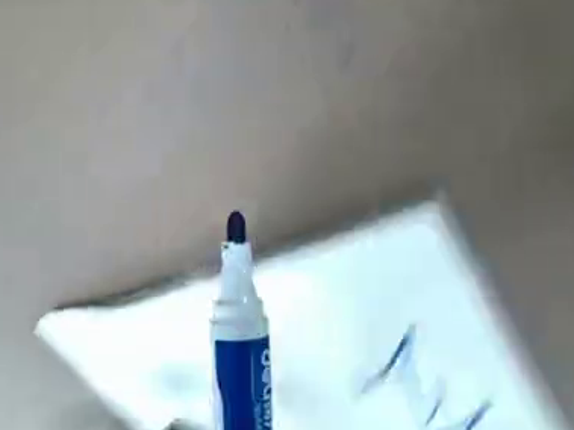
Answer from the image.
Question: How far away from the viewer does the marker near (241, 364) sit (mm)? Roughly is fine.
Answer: Roughly 133 mm from the viewpoint.

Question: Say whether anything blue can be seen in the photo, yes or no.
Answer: Yes, there is something blue in view.

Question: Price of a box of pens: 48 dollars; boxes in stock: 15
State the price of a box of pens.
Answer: 48 dollars

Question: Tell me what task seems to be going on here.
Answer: It looks like a marker is being used to draw or write on a white sheet.

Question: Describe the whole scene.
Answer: An uncapped blue-and-white marker points up from the bottom of the view, with its dark tip showing. Behind it is a white, paper-like sheet with a few dark blue strokes, lying on a plain greyish-brown surface. The picture is somewhat blurry.

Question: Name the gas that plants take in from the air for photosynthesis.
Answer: Plants take in carbon dioxide for photosynthesis.

